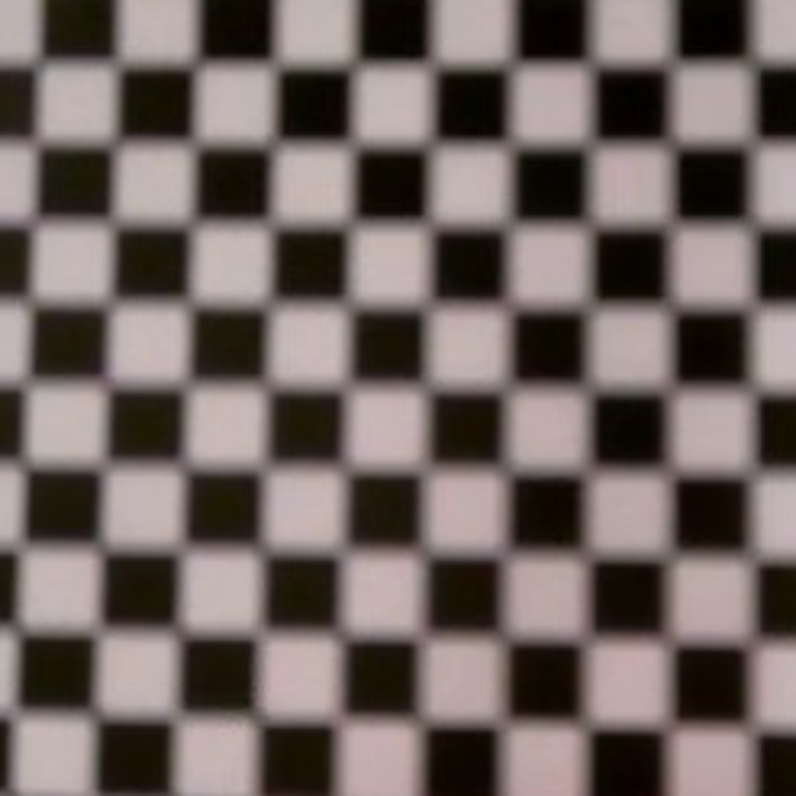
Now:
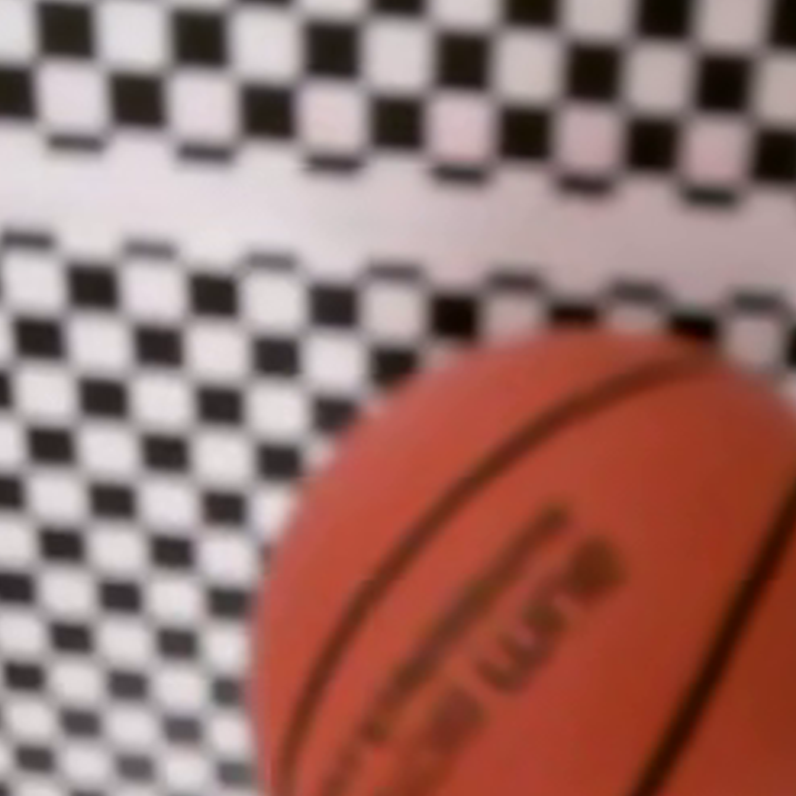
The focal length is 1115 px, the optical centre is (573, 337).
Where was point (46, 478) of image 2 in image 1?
out of view
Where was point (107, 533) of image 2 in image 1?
out of view
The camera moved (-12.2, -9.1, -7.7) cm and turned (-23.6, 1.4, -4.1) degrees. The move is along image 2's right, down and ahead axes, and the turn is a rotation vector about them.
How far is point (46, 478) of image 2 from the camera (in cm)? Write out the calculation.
Match in image 1: out of view, so can't triangulate
Depth by eye ≈ 13.4 cm
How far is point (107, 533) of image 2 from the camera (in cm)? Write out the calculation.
Match in image 1: out of view, so can't triangulate
Depth by eye ≈ 13.8 cm
